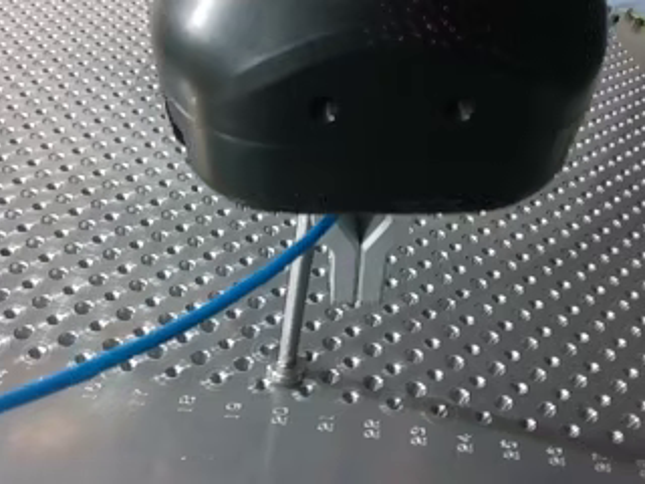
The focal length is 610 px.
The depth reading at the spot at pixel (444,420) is 27 cm.
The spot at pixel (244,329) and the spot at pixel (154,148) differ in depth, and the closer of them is the spot at pixel (244,329).
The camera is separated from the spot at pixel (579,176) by 45 cm.
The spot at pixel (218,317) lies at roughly 30 cm from the camera.
